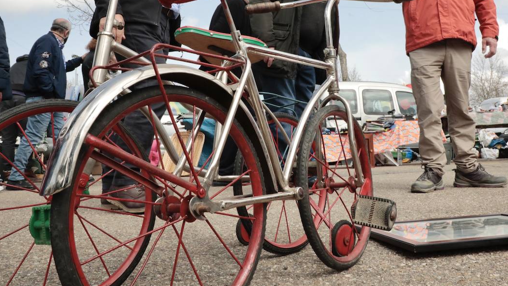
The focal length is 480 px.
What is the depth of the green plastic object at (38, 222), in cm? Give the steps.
Opposite edges: (39, 205), (39, 245)
Actual span ≈ 9.8 cm
Span in pixels = 245 - 205 = 40 px
Depth = focal length × actual span / span in pixels = 480 × 9.8 / 40 = 117.6 cm
